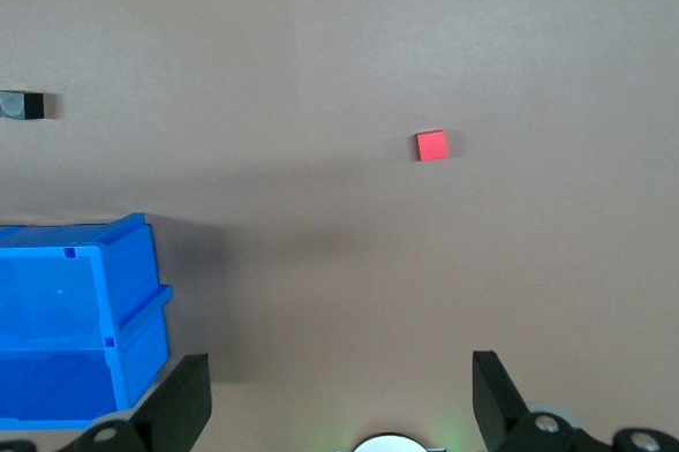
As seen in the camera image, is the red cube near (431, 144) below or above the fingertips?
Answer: The red cube near (431, 144) appears above the fingertips in the camera image.
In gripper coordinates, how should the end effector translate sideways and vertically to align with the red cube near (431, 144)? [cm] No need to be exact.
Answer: You'd move 9 cm to the right and 8 cm up.
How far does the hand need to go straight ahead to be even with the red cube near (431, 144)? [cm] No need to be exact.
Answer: Close to 43 cm.
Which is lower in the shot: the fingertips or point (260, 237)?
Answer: The fingertips are lower in the shot.
